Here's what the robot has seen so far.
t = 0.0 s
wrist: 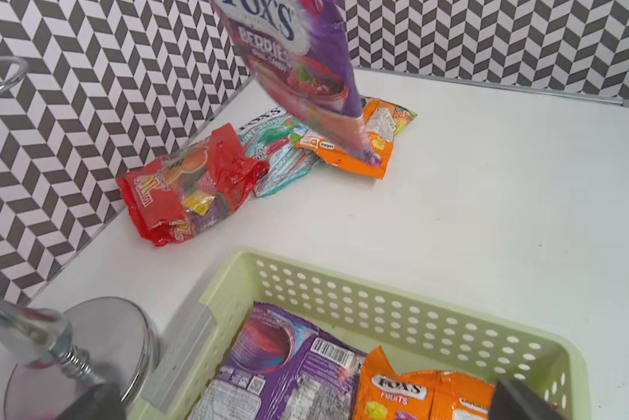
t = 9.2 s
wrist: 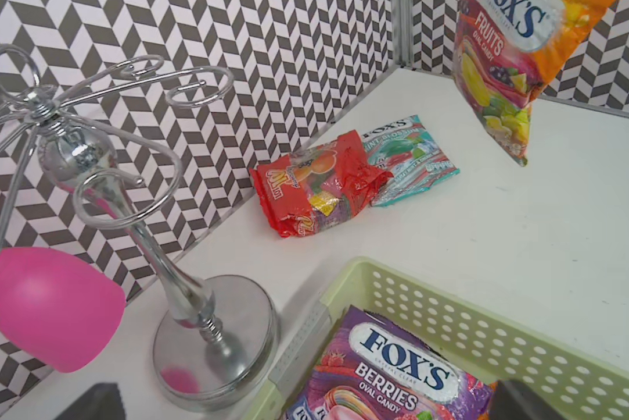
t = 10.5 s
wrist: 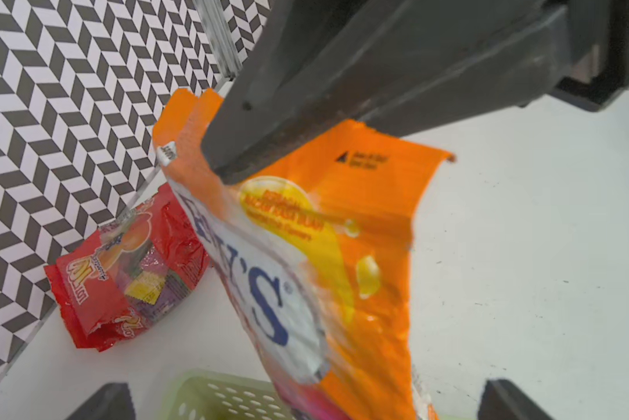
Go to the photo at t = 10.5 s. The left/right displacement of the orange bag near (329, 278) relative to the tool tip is 0.8 centimetres right.
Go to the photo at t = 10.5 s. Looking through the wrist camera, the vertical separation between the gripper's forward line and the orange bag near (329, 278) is 3.6 centimetres up.
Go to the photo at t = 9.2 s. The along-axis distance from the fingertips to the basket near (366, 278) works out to 25.1 centimetres.
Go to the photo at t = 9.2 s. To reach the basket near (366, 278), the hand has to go right.
